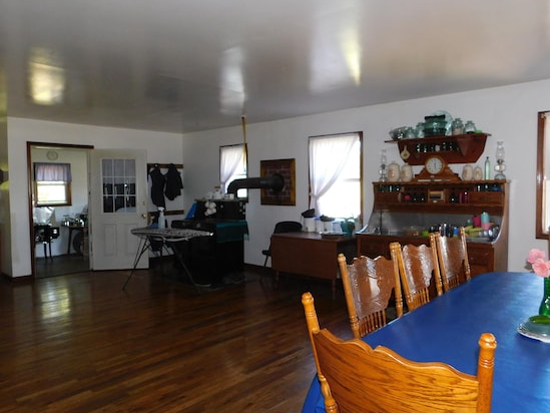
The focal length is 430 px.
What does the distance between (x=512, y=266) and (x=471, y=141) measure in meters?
1.39

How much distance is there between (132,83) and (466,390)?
4.26 meters

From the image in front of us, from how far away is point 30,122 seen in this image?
6431 mm

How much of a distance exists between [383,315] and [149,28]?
91.3 inches

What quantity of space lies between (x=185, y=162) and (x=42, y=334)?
4833mm

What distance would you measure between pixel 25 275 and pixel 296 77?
506 centimetres

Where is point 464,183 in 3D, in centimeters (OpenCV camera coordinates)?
(206, -24, 472)

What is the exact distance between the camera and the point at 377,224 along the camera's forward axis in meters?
5.42

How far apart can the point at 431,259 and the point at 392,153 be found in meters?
3.14

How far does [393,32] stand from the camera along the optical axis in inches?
118

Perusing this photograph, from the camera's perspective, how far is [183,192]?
8.48 m

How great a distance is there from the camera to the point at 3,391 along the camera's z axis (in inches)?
114

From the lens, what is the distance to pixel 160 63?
3.67 m

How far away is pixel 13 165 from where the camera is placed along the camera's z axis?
20.7 feet

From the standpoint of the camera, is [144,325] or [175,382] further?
[144,325]

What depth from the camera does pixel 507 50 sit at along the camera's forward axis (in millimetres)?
3385

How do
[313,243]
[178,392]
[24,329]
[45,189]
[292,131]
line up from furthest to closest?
[45,189] → [292,131] → [313,243] → [24,329] → [178,392]

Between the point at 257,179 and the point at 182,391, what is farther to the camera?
the point at 257,179

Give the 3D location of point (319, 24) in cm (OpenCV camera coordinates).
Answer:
(29, -118, 284)

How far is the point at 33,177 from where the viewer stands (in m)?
8.21

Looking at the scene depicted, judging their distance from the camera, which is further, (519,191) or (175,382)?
(519,191)

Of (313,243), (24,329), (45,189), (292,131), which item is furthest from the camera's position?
(45,189)

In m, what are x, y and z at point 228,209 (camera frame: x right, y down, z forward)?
(-0.73, 0.04, 6.82)
